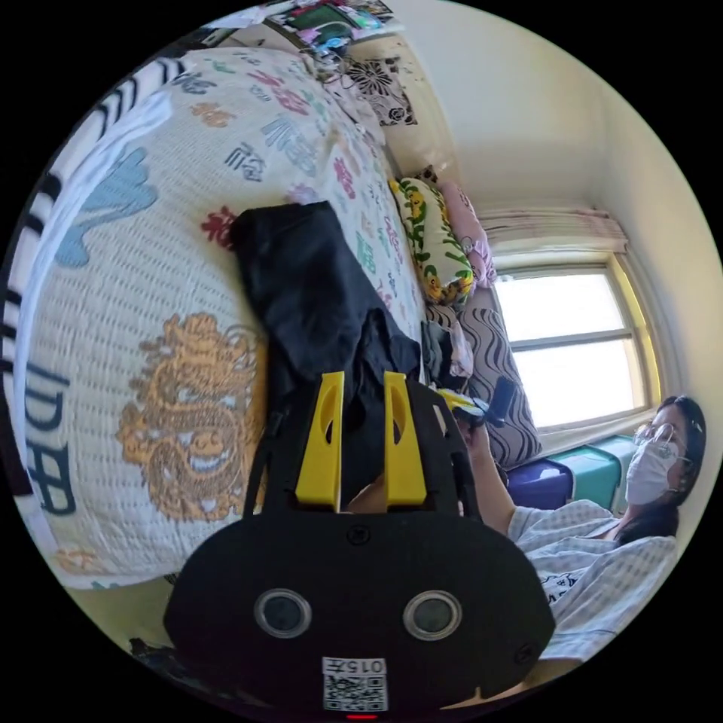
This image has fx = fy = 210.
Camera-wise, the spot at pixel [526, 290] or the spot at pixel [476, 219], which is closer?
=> the spot at pixel [476, 219]
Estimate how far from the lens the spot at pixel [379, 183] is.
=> 698 millimeters
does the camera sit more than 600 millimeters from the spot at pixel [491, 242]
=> yes
